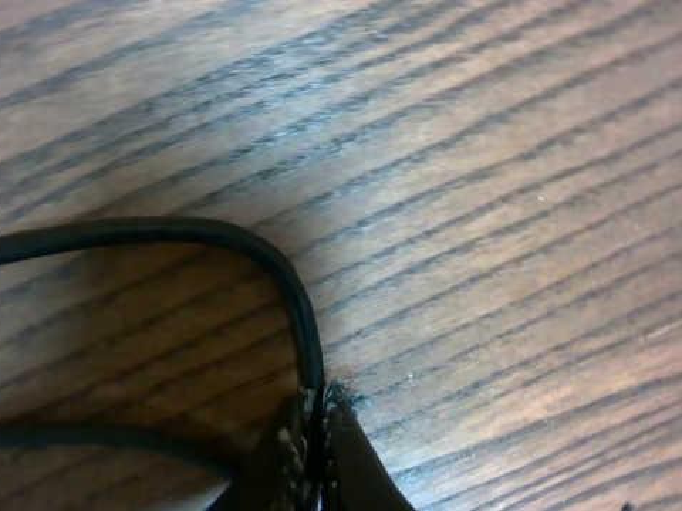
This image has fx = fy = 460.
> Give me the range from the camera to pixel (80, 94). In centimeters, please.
8.4 cm
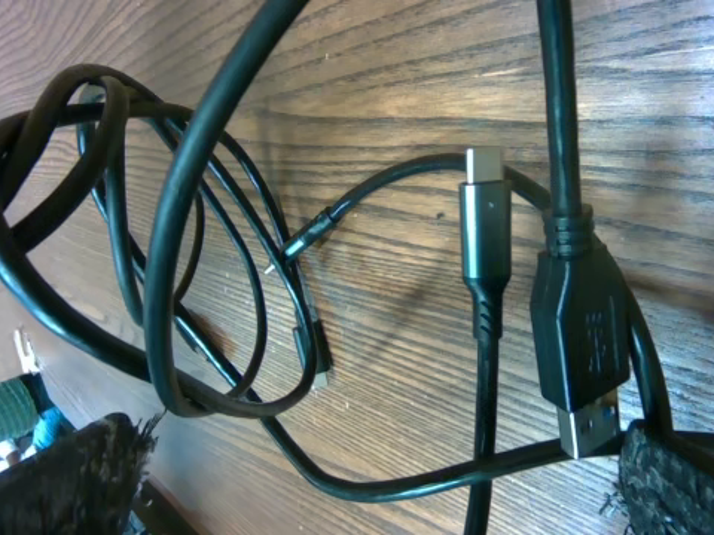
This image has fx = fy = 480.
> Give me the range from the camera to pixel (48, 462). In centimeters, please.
7.2 cm
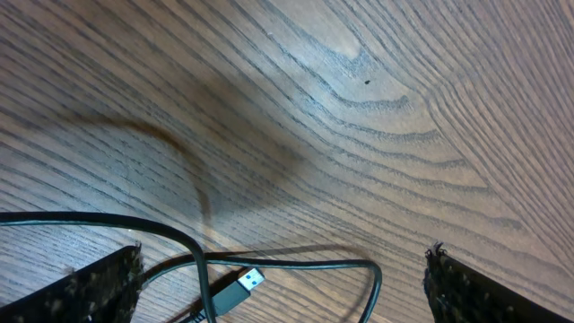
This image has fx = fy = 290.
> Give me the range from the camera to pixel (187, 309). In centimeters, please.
17.5 cm
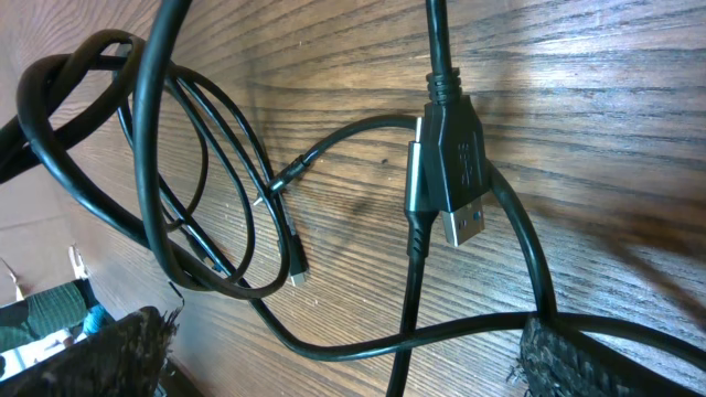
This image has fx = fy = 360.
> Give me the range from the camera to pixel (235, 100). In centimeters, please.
21.5 cm
